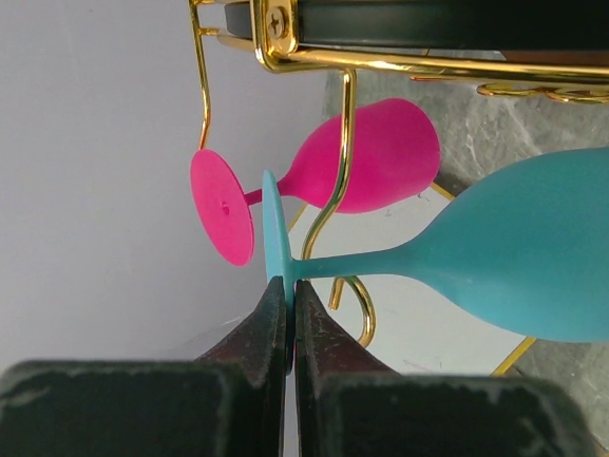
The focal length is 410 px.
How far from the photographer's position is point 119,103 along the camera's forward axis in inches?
17.46

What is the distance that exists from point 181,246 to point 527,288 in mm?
533

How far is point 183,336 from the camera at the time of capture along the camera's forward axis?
0.721 metres

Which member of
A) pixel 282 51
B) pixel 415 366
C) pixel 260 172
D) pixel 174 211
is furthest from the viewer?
pixel 260 172

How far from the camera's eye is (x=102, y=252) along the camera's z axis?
538 mm

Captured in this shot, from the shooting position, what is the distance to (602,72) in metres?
0.071

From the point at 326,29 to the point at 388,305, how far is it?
37.1 centimetres

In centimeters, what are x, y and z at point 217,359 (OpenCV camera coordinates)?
(-1.6, 2.4, 7.6)

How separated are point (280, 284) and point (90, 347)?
1.953 feet

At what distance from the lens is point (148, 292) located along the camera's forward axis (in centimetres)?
62.0

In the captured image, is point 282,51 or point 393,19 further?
point 282,51

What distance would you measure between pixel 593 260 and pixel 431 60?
3.72 inches

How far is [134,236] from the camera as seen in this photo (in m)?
0.552

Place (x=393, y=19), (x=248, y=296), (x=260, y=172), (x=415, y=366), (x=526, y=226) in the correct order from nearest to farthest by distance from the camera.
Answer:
1. (x=393, y=19)
2. (x=526, y=226)
3. (x=415, y=366)
4. (x=260, y=172)
5. (x=248, y=296)

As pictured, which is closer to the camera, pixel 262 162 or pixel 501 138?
pixel 501 138

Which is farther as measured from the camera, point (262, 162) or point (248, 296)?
point (248, 296)

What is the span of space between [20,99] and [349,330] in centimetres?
40.7

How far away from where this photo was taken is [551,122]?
0.336 metres

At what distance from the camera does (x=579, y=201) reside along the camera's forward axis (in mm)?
138

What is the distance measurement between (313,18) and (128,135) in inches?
16.83

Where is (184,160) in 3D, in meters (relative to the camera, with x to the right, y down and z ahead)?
(-0.155, -0.087, 0.529)

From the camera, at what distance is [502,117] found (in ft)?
1.216

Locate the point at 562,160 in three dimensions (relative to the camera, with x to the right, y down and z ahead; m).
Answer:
(0.095, -0.025, 0.153)
